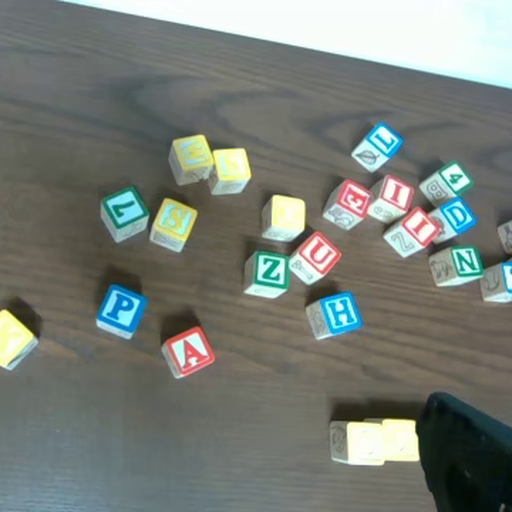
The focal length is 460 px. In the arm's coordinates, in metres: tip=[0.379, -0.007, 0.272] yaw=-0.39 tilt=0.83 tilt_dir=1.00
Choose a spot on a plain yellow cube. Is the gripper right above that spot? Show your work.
Plain yellow cube: at (4, 337)
Spot straight below the gripper: (117, 424)
Gap right in the image ≈ -0.085 m
Gap up in the image ≈ 0.057 m
Image right, in the arm's axes = (cos(yaw), sin(yaw)) = (cos(-0.39), sin(-0.39)) = (0.925, -0.380)
Image up, in the arm's axes = (-sin(yaw), cos(yaw)) = (0.380, 0.925)
Move = gap right × image right + gap up × image up = -0.085 × (0.925, -0.380) + 0.057 × (0.380, 0.925) = (-0.057, 0.085) m
Target = tip + move = (0.379, -0.007) + (-0.057, 0.085) = (0.322, 0.078) m
Length of the move = √((-0.057)² + 0.085²) = 0.102 m
Lined up (within 0.02 m)? 0.102 ≥ 0.02, so no
